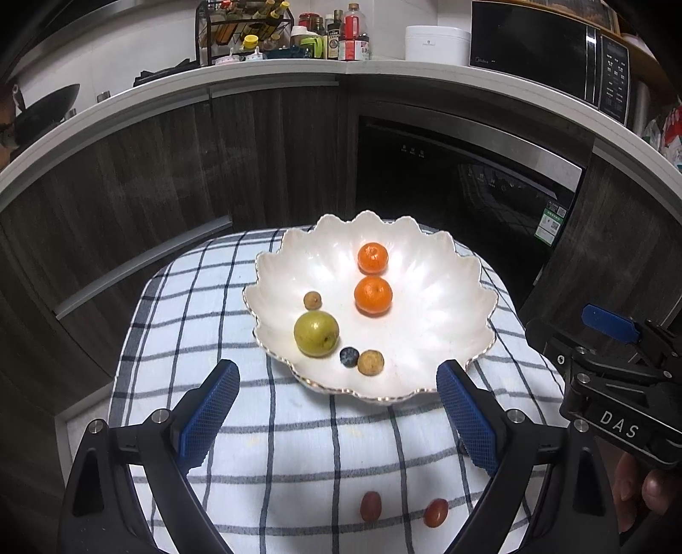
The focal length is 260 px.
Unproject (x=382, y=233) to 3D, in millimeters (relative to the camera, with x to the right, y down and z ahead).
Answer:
(68, -85, 383)

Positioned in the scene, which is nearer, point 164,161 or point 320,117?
point 164,161

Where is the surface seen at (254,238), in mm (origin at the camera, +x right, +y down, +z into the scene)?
(-150, -94, 451)

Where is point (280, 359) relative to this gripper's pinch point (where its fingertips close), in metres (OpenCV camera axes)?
(-0.050, 0.026, 0.091)

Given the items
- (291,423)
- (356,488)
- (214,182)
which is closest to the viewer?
(356,488)

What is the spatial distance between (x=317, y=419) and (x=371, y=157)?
2.243ft

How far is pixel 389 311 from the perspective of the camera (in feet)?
1.081

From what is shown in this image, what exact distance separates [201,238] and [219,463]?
55.6 centimetres

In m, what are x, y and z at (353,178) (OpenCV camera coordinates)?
(0.050, -0.355, 0.780)

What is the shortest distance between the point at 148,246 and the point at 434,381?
0.652 m

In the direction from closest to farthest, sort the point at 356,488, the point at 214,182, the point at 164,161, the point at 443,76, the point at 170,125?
the point at 356,488 → the point at 443,76 → the point at 170,125 → the point at 164,161 → the point at 214,182

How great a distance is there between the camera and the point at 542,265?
1.375 ft

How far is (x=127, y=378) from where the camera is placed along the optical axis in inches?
9.33

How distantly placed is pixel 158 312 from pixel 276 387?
22.0 cm

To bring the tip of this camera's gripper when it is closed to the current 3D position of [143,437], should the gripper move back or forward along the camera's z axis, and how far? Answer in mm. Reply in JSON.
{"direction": "back", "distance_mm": 76}

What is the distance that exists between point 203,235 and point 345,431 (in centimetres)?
57.8

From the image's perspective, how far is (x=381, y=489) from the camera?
18.2 centimetres

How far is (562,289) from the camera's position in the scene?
393 millimetres

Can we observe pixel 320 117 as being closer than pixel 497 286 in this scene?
No

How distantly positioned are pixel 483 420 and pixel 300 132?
0.721 m

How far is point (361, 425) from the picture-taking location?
23.2 centimetres

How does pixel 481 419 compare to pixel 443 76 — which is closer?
pixel 481 419

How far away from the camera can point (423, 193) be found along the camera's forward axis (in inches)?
23.85

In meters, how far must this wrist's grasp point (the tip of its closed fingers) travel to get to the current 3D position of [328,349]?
0.141

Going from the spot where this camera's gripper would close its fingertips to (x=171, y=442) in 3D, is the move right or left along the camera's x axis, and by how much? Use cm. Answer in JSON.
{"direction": "left", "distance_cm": 5.1}

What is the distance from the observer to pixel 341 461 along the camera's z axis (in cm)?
20.5

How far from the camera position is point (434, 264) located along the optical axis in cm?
35.0
